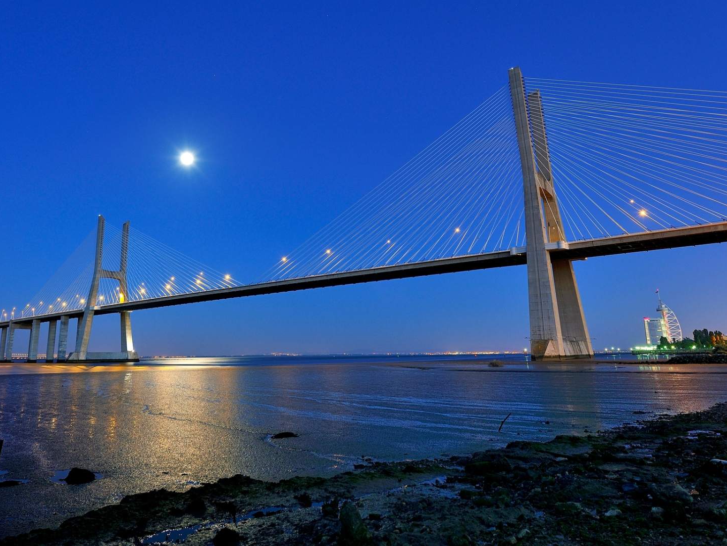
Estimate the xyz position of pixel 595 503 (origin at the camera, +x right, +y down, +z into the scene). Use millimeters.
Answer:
(1961, 1978, 3891)

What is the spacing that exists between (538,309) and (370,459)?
35165mm

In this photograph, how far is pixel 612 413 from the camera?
10639mm

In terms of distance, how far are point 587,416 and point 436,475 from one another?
657 centimetres

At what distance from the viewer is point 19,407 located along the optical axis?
12.5m

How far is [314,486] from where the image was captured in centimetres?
483

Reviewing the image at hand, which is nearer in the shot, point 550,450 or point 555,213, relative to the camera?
point 550,450

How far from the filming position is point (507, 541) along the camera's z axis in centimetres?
309

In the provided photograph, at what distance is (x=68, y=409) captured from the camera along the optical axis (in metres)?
12.2

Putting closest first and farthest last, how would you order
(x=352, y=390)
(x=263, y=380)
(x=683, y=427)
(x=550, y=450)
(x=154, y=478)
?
(x=154, y=478) < (x=550, y=450) < (x=683, y=427) < (x=352, y=390) < (x=263, y=380)

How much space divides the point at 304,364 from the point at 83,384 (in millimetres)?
44803

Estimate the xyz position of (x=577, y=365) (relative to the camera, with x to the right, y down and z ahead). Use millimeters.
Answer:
(15670, 6883, 33635)

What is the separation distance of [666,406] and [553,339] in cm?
2750

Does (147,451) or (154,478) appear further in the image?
(147,451)

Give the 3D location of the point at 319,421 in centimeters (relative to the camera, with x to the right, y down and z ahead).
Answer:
(-108, 351, 1004)

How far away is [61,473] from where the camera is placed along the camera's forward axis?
5.49 m

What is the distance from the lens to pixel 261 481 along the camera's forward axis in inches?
202

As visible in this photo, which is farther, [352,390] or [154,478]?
[352,390]

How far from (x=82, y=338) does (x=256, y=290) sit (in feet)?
113

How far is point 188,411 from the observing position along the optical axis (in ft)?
38.6

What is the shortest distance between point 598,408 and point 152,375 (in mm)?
29707

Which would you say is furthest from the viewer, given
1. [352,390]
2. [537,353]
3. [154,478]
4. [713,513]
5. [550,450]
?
[537,353]

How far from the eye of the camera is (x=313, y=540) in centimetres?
326
